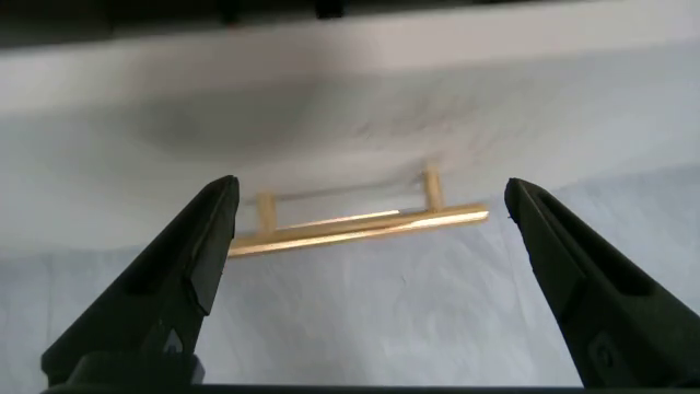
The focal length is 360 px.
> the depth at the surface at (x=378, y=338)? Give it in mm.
About 622 millimetres
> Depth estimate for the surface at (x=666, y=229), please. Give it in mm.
About 663 millimetres
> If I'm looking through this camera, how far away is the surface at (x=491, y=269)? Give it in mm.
About 644 millimetres
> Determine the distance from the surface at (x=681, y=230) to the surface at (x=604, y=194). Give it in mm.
About 155 millimetres
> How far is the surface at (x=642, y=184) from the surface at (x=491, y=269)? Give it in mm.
About 348 millimetres
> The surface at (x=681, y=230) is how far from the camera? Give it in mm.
About 663 millimetres
